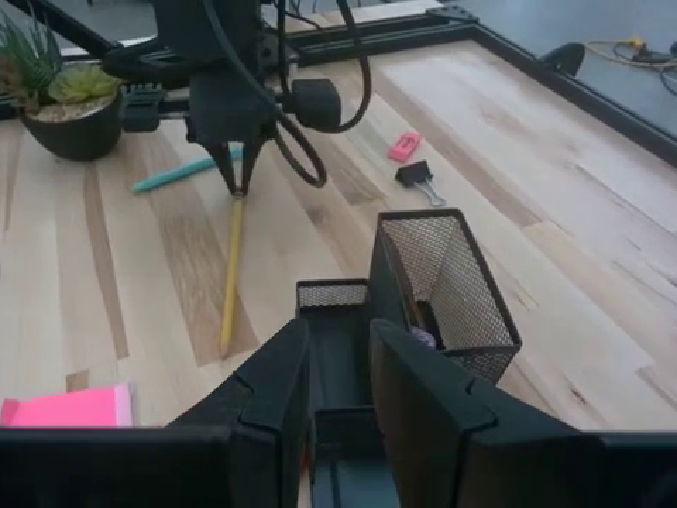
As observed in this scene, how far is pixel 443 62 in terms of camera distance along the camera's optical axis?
26.74 inches

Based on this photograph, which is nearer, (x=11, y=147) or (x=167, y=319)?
(x=167, y=319)

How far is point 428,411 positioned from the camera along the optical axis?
72mm

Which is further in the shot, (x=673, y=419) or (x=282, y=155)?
(x=282, y=155)

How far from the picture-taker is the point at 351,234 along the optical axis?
0.42 metres

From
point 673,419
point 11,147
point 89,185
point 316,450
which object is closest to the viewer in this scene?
point 316,450

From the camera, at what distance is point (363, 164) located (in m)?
0.49

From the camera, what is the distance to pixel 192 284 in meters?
0.36

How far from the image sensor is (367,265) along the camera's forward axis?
39.4 centimetres

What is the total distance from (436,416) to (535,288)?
13.95 inches

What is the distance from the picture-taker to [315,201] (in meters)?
0.45

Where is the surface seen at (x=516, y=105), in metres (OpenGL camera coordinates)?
(0.226, 0.190, -0.605)

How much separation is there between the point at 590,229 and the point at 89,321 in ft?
1.46

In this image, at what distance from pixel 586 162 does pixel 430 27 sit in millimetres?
344

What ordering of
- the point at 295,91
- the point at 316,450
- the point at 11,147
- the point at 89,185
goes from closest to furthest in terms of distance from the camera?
1. the point at 316,450
2. the point at 295,91
3. the point at 89,185
4. the point at 11,147

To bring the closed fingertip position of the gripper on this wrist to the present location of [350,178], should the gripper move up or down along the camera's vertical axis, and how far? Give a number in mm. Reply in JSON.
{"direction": "up", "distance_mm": 97}

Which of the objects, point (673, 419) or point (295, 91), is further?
point (295, 91)

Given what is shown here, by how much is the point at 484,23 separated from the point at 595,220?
0.43 m

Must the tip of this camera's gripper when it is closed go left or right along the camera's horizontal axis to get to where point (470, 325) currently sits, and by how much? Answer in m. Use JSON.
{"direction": "right", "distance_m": 0.079}

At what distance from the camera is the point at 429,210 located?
30.1 centimetres

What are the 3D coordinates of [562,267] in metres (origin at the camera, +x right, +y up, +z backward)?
(0.191, -0.012, -0.411)

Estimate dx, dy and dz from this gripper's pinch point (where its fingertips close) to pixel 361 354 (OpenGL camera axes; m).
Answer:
(0.015, -0.054, -0.225)

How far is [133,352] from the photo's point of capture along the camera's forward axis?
0.32m

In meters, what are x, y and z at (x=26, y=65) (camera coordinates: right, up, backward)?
(-0.294, 0.177, -0.403)

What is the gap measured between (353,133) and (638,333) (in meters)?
0.34

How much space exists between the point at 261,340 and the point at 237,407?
0.28 metres

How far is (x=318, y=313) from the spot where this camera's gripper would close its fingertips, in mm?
249
